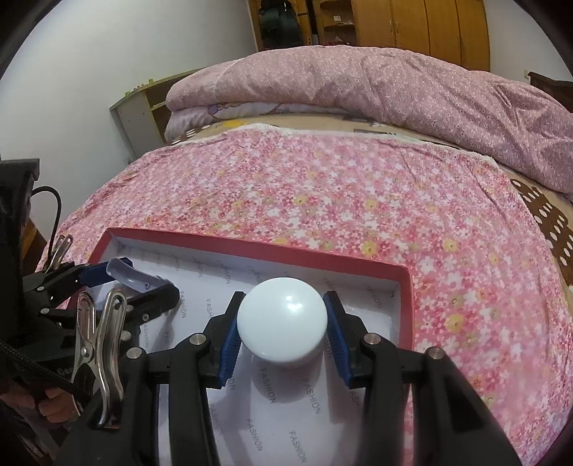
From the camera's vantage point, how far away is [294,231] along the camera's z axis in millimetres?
186

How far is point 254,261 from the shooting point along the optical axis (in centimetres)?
14.6

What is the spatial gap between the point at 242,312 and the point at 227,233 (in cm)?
11.5

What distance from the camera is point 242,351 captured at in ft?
0.41

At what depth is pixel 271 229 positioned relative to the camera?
0.632ft

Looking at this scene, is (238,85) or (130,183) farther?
(238,85)

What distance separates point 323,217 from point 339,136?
0.720 feet

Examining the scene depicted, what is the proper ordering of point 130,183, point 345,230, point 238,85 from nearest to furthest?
point 345,230, point 130,183, point 238,85

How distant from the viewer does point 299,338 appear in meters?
0.09

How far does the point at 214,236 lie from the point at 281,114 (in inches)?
20.53

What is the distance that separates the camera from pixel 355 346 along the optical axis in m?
0.07

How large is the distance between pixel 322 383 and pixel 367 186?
0.20 metres

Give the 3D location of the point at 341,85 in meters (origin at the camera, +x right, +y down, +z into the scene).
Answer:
(0.127, -0.367, 0.417)

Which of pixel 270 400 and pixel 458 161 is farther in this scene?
pixel 458 161

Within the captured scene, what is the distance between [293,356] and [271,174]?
0.23 meters

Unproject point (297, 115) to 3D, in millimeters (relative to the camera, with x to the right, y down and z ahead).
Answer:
(27, -326, 508)

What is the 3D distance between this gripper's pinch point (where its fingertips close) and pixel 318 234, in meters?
0.07

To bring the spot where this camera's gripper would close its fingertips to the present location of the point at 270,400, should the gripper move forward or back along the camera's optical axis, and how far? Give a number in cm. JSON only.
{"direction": "back", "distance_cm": 2.4}

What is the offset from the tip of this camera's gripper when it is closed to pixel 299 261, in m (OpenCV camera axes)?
(0.006, -0.024, 0.004)

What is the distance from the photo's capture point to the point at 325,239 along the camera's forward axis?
0.17m

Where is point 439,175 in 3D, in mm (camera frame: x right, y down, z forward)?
(210, -91, 241)

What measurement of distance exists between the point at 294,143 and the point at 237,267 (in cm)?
25.1

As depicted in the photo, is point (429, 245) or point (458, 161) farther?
point (458, 161)

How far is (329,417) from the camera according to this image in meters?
0.09

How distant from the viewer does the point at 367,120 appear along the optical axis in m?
0.45

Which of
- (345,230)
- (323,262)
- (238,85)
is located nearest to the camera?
(323,262)

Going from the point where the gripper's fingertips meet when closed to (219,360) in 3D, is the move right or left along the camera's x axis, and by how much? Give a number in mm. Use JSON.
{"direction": "left", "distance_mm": 26}
